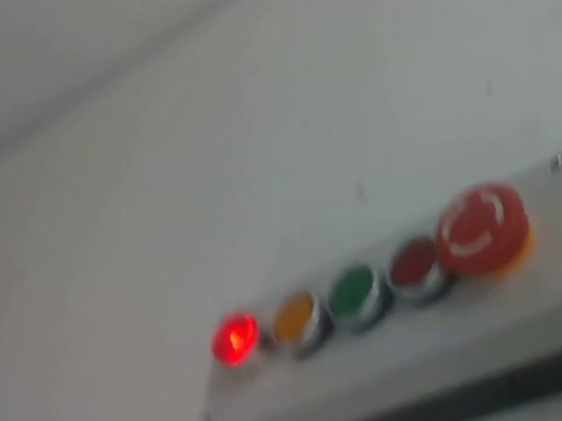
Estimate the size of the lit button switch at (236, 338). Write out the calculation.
Physical size ≈ 2.5 cm
Endpoints: (236, 313), (236, 368)
Size in pixels = 368 − 313 = 55 px
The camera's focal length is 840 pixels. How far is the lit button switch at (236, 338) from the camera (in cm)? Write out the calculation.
Distance from the camera = focal length × physical size ÷ size in pixels = 840 × 2.5 ÷ 55 = 38.2 cm
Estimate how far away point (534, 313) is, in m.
0.299
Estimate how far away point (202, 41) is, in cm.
88.3
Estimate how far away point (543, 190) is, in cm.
32.7
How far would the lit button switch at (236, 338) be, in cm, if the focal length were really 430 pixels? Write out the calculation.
Distance from the camera = focal length × physical size ÷ size in pixels = 430 × 2.5 ÷ 55 = 19.5 cm
